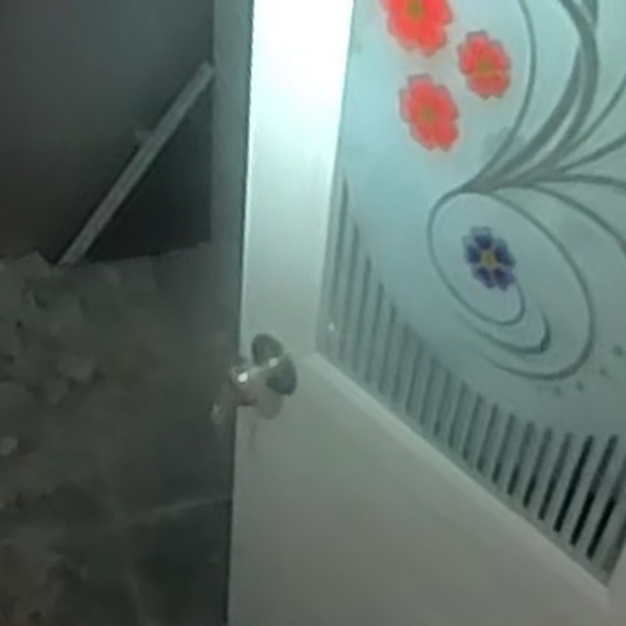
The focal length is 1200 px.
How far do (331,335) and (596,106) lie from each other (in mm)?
418

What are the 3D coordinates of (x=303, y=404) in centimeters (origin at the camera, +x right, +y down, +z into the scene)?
(-1.1, 10.0, 130.4)

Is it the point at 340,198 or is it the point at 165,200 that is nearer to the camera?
the point at 340,198

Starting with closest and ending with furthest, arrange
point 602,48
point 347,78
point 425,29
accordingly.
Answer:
1. point 602,48
2. point 425,29
3. point 347,78

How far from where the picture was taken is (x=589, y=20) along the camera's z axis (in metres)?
0.848

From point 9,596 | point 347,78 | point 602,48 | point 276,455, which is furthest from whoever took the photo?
point 9,596

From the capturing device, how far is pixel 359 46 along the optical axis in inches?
40.65

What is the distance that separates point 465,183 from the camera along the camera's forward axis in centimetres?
99.7

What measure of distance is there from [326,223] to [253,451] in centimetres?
37.4

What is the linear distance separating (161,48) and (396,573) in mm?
1579

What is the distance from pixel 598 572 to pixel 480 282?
28.5 cm

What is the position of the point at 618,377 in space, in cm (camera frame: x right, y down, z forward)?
(24.2, 5.2, 95.4)

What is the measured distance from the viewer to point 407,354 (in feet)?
3.741

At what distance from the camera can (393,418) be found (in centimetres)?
119.4

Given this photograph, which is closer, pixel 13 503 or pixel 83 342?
pixel 13 503

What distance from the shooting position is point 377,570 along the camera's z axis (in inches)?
54.03

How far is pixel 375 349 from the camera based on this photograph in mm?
1170

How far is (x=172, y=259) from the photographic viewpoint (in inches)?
109.03

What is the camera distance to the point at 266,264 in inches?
49.17

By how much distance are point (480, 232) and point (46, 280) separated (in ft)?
6.215

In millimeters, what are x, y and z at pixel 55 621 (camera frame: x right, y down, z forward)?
(-485, 578, 2194)

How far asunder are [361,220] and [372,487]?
32.3 cm

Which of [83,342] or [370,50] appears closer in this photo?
[370,50]
